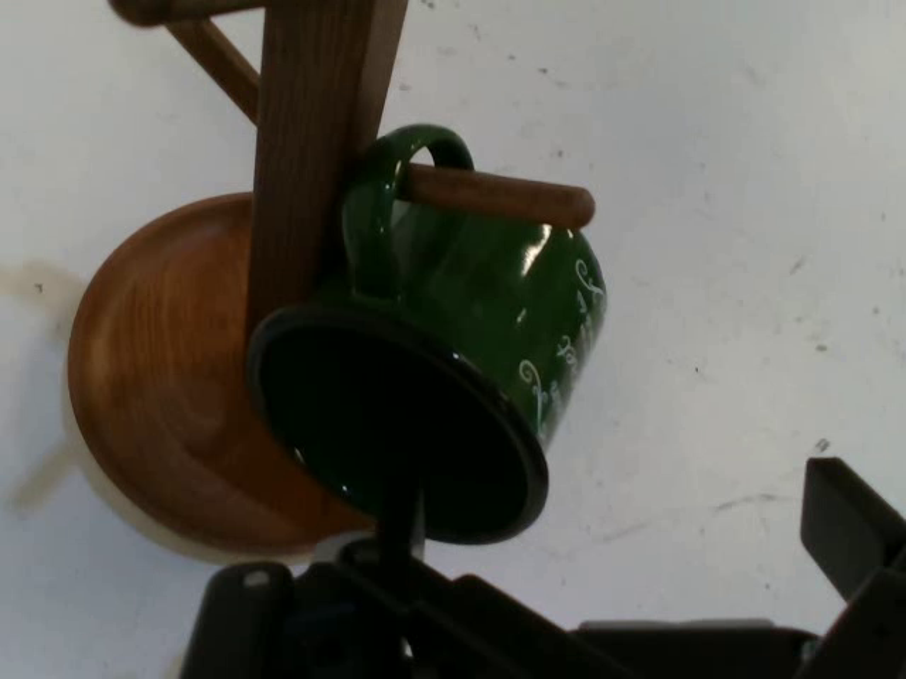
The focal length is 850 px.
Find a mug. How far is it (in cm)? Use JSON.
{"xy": [467, 368], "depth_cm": 20.3}
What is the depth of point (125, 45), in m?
0.401
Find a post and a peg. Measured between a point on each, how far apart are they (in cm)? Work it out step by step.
Post: at (319, 142), depth: about 19.7 cm
Peg: at (496, 195), depth: about 19.3 cm
Gap in the image plane: about 4.2 cm
Depth gap = 19.7 - 19.3 = 0.4 cm
Distance = sqrt(gap in the image plane^2 + depth gap^2) = sqrt(4.2^2 + 0.4^2) = 4.2 cm
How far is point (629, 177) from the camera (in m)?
0.432
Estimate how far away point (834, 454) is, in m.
0.379
